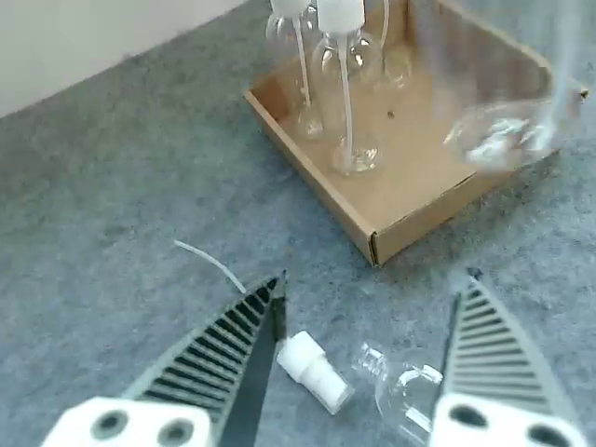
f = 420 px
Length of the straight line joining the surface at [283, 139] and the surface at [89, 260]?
about 0.169 m
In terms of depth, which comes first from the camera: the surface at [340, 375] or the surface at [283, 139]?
the surface at [340, 375]
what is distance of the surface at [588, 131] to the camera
about 0.268 m
